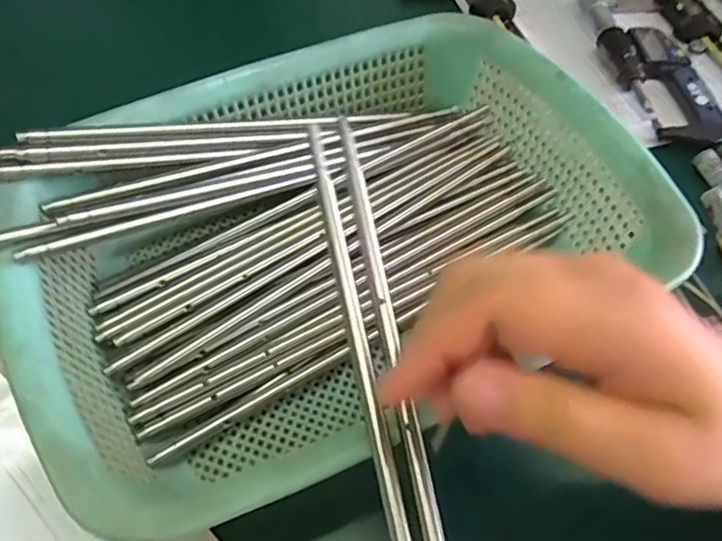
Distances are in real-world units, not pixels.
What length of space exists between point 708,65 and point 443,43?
219 millimetres

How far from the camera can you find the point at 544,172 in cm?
35.7

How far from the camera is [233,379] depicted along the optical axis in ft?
0.965

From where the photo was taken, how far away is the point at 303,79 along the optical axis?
1.146 feet

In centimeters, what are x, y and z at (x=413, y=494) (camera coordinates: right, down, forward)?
(1.9, 7.8, 21.2)

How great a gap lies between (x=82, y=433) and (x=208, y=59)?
61.1 cm

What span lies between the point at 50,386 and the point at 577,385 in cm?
19.7

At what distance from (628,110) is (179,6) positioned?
55.6 centimetres

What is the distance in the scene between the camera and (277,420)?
0.300 meters

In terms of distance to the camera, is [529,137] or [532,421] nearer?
[532,421]

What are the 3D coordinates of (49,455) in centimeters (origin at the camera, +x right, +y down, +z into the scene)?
(-11.4, 6.8, 22.2)

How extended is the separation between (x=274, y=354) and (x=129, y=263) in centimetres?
11.2

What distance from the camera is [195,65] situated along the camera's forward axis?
0.734m

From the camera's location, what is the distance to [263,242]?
329 mm

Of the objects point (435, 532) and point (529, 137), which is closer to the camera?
point (435, 532)

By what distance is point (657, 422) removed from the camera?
6.15 inches

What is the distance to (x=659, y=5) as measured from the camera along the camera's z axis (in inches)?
18.42

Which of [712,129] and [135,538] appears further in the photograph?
[712,129]

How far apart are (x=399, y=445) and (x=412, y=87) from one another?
0.245 meters

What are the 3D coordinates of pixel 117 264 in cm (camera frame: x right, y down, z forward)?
(-14.0, -0.4, 34.6)

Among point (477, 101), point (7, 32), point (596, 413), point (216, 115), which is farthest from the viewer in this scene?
point (7, 32)

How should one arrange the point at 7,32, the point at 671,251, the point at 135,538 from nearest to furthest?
1. the point at 135,538
2. the point at 671,251
3. the point at 7,32

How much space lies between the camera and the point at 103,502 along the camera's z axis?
21.2cm
